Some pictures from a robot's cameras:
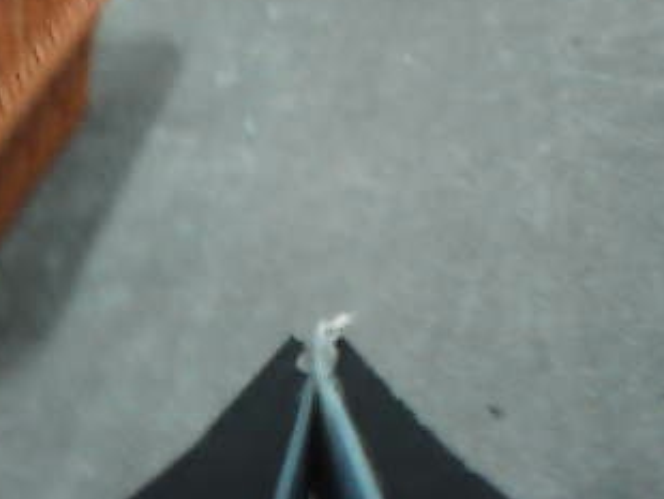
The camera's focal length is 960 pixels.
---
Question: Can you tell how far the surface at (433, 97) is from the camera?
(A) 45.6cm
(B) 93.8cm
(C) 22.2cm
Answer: A

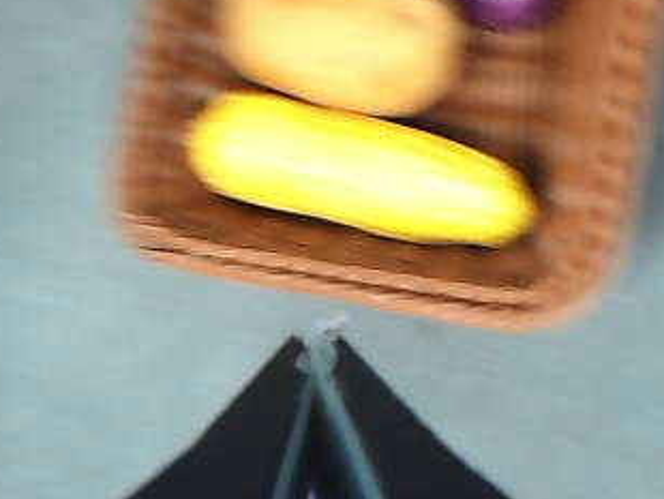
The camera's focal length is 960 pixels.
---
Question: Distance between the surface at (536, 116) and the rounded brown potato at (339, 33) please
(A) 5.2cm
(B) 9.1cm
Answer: B

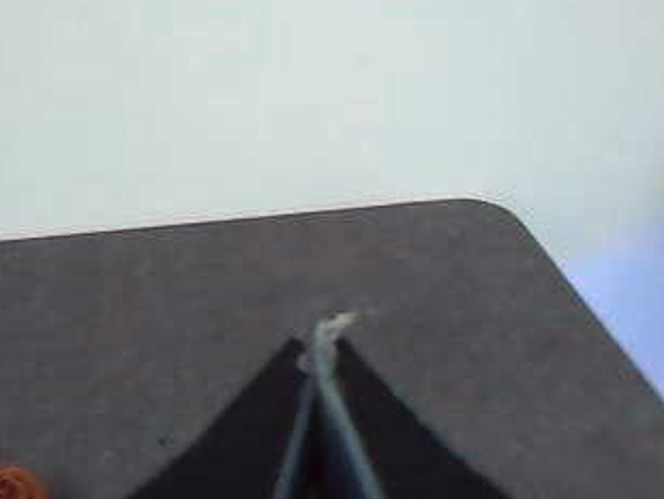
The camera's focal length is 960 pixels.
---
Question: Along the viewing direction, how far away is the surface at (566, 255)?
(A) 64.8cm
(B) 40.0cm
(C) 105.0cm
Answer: C

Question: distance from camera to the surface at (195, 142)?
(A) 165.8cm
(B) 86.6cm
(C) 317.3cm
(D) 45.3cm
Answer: B

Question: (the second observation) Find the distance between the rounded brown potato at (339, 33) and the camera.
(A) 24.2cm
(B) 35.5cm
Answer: B

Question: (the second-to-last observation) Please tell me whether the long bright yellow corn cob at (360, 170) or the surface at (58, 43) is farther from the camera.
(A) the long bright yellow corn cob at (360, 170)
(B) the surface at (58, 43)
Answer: B

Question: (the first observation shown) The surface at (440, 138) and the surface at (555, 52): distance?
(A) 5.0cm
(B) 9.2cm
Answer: B

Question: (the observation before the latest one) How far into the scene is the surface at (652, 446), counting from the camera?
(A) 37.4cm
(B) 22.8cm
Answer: A

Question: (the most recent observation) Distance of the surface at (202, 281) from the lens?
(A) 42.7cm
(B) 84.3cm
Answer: B

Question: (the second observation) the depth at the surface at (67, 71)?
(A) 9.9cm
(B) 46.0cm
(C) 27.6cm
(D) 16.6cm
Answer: B

